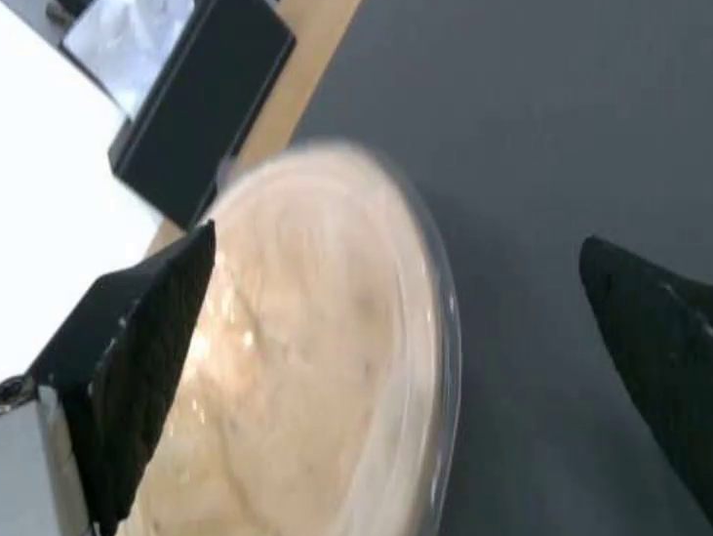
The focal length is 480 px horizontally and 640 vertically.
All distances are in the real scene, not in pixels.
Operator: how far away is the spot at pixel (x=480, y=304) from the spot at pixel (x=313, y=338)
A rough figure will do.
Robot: 80 mm
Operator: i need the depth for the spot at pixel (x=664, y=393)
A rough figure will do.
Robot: 97 mm
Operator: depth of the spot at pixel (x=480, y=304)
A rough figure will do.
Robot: 202 mm
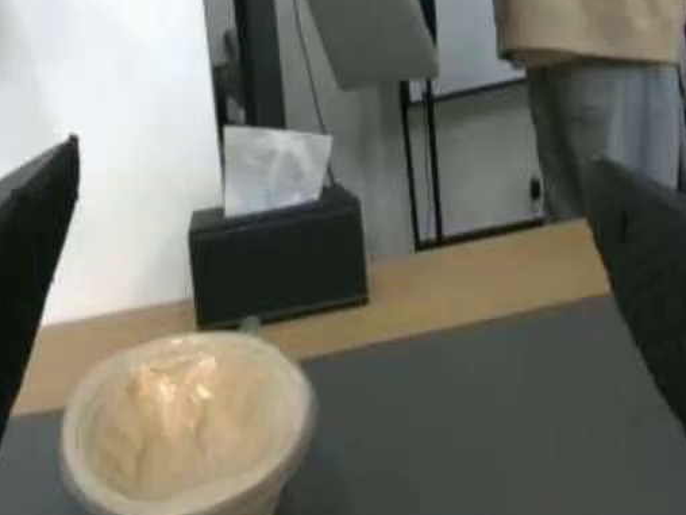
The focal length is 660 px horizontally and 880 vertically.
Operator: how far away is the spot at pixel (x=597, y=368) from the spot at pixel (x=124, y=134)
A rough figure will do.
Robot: 614 mm
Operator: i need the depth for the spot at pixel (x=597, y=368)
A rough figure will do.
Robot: 572 mm
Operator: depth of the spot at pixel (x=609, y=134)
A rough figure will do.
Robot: 1319 mm
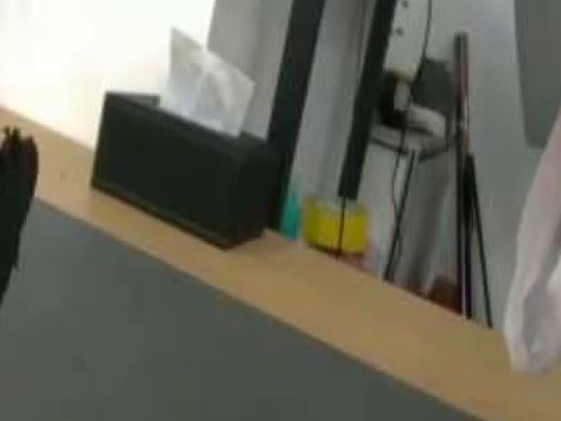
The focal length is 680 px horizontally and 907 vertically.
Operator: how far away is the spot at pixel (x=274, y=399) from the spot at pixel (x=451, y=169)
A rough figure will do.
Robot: 2530 mm
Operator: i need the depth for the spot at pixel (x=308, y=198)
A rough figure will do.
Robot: 1352 mm
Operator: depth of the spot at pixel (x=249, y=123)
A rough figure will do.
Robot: 1151 mm
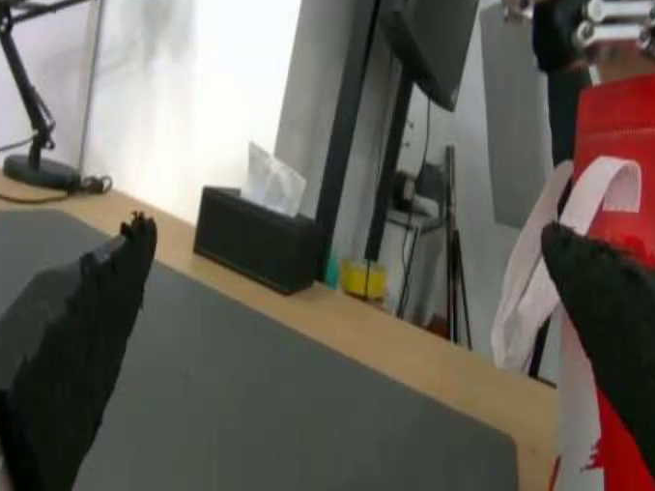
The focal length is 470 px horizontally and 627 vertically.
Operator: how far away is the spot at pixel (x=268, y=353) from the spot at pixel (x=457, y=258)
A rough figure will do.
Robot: 2533 mm
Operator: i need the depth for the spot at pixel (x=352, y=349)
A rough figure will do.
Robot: 645 mm
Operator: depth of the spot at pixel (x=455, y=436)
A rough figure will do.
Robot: 528 mm
